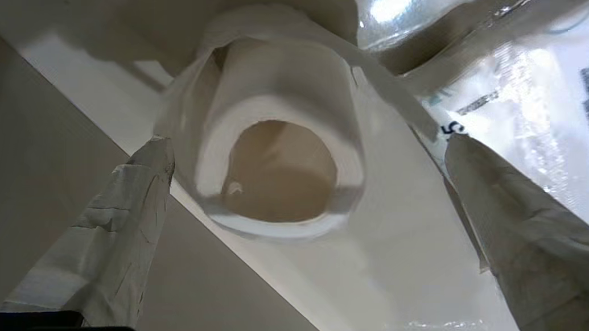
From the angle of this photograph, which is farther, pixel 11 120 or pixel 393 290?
pixel 393 290

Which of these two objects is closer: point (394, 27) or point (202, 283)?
point (394, 27)

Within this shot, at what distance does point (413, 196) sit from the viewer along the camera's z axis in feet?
0.845

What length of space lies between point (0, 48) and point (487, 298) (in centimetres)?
39.9

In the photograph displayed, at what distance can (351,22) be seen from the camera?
0.187 metres

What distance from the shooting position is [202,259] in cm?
27.8

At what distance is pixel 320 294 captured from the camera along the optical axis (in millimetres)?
323

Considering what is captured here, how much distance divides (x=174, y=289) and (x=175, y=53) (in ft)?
0.619

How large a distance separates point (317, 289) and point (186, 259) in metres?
0.116

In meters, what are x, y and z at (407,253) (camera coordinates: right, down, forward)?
(0.088, 0.069, 0.293)

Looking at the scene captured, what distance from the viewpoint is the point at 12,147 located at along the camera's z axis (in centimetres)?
21.8

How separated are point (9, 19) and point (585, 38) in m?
0.267

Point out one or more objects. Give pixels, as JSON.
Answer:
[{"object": "white paper roll", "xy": [277, 162]}]

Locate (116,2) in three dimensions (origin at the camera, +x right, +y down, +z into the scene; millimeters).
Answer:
(-89, -82, 179)

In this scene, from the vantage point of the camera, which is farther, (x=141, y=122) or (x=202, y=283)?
(x=202, y=283)

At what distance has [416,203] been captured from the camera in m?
0.262

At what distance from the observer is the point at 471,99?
0.553 ft

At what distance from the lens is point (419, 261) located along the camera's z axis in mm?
299
